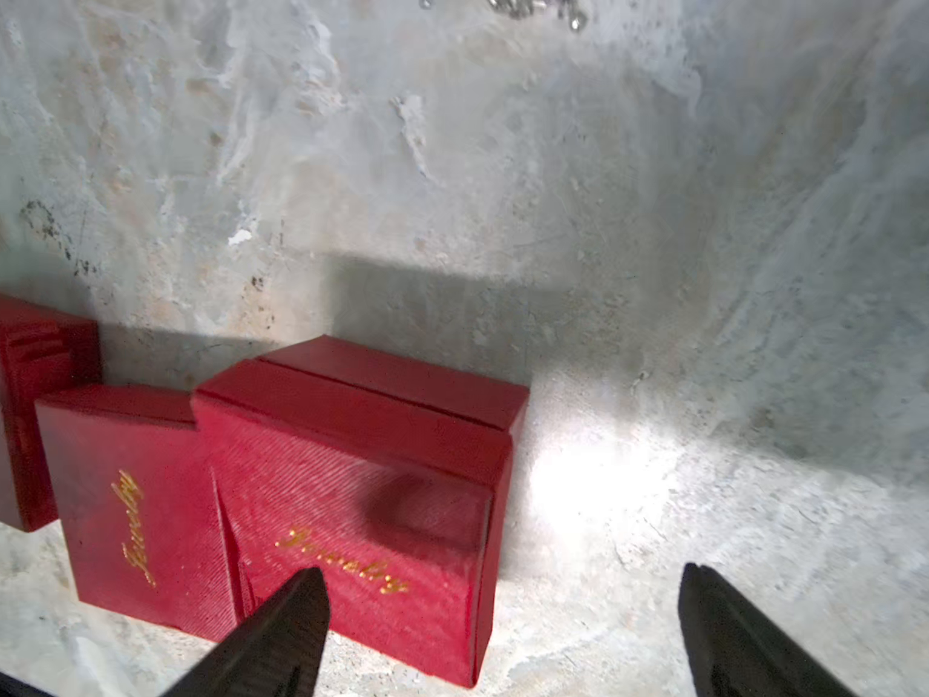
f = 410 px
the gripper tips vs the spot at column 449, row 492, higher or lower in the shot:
lower
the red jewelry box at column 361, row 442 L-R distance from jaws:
left by 3.4 centimetres
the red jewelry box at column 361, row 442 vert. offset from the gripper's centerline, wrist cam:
up by 2.5 centimetres
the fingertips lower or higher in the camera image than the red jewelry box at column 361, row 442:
lower
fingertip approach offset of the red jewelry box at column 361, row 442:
2.0 centimetres
